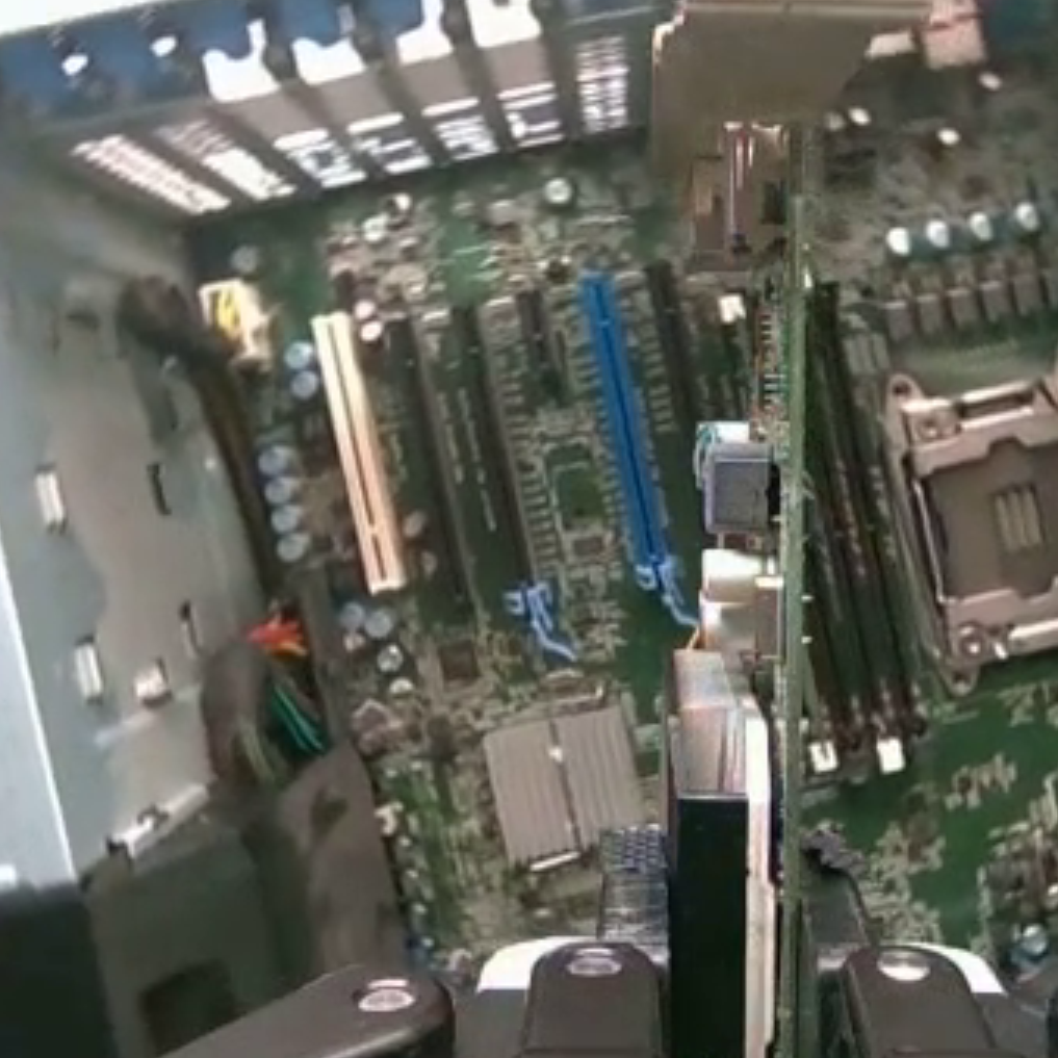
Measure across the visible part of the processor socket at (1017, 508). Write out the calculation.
Real span: about 8.5 cm
Endpoints: (995, 386), (1043, 650)
Span in the image = sqrt((1043 - 995)^2 + (650 - 386)^2) = 268 px
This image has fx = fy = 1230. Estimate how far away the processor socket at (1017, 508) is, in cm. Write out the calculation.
Distance from the camera = focal length * real span / span in the image = 1230 * 8.5 / 268 = 39.0 cm
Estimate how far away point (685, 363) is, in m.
0.38
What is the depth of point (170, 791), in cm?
29.2
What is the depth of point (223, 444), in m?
0.38
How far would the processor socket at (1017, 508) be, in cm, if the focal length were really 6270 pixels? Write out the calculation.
Distance from the camera = focal length * real span / span in the image = 6270 * 8.5 / 268 = 198.9 cm
